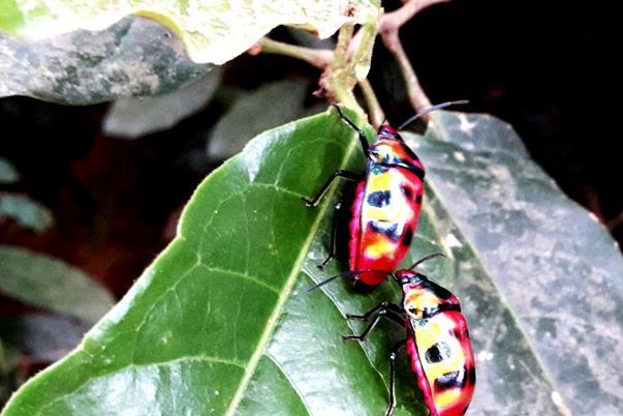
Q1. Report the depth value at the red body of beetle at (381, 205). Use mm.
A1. Roughly 86 mm

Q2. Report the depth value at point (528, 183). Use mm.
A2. Roughly 103 mm

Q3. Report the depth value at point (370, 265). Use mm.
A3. Roughly 86 mm

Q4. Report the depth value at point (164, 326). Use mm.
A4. Roughly 73 mm

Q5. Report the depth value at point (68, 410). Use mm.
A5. Roughly 70 mm

